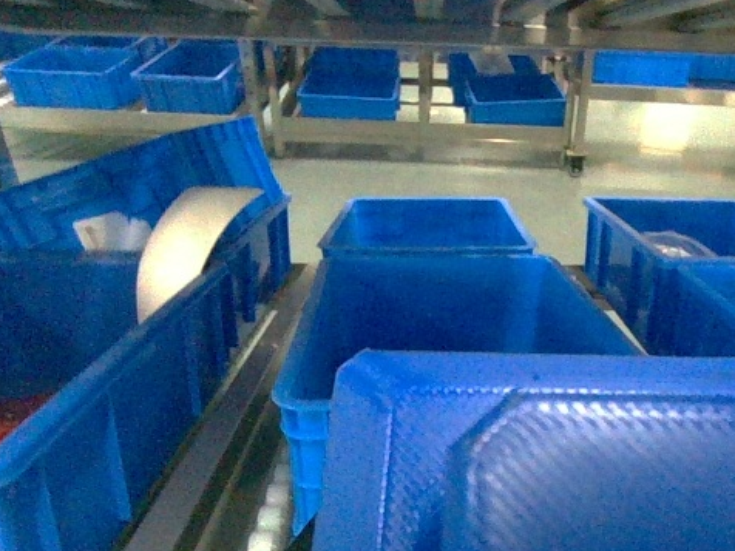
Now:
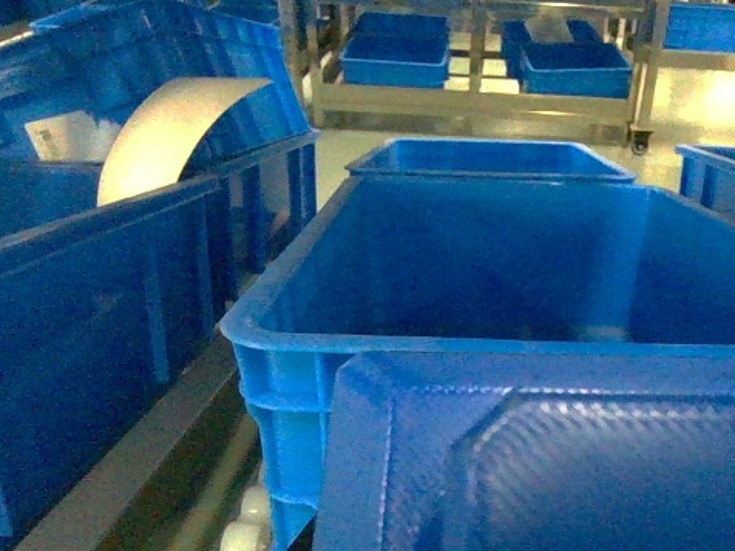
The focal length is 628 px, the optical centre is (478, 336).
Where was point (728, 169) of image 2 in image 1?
[614, 226]
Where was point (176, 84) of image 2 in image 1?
[192, 193]
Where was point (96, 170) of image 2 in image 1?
[134, 261]
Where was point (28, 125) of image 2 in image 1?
[76, 224]
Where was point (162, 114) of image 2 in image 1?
[183, 221]
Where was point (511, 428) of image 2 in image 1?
moved
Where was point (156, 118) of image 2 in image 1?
[179, 223]
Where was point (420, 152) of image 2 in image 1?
[375, 216]
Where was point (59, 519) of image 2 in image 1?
[159, 509]
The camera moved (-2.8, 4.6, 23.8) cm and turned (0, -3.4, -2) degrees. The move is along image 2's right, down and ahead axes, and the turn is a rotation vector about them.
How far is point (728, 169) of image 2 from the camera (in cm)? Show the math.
Same point in image 1: (614, 226)
Lens distortion: small
Corrected for the turn = (614, 226) rotated by (0, 3.4, 2) degrees = (657, 230)
Parallax in x = 657 - 728 = -71 px
Pixels from centre = 657 - 478 = 179 px
Depth = (focal length * move right - pixels from centre * move ahead) / parallax = (628 * (-2.8) - 179 * 23.8) / (-71) = (-1758.4 - 4260.2) / (-71) = -6018.6 / (-71) = 84.8 cm
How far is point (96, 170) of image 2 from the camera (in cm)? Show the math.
Same point in image 1: (134, 261)
Lens distortion: small
Corrected for the turn = (134, 261) rotated by (0, 3.4, 2) degrees = (184, 252)
Parallax in x = 184 - 96 = 88 px
Pixels from centre = 184 - 478 = -294 px
Depth = (focal length * move right - pixels from centre * move ahead) / parallax = (628 * (-2.8) - (-294) * 23.8) / 88 = (-1758.4 - (-6997.2)) / 88 = 5238.8 / 88 = 59.5 cm
